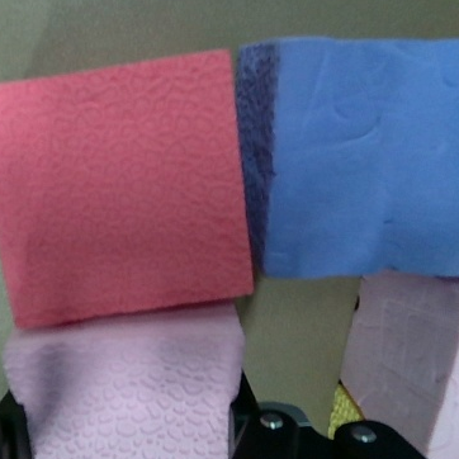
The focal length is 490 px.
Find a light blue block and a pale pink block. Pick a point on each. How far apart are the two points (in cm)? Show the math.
Light blue block: at (383, 143), depth ≈ 11.4 cm
Pale pink block: at (127, 397), depth ≈ 11.9 cm
Gap in the image plane ≈ 8.6 cm
Depth gap = 11.9 - 11.4 = 0.5 cm
Total distance = sqrt(gap in the image plane^2 + depth gap^2) = sqrt(8.6^2 + 0.5^2) = 8.6 cm
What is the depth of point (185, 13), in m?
0.161
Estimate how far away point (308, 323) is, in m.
0.191
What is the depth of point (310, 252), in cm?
12.0
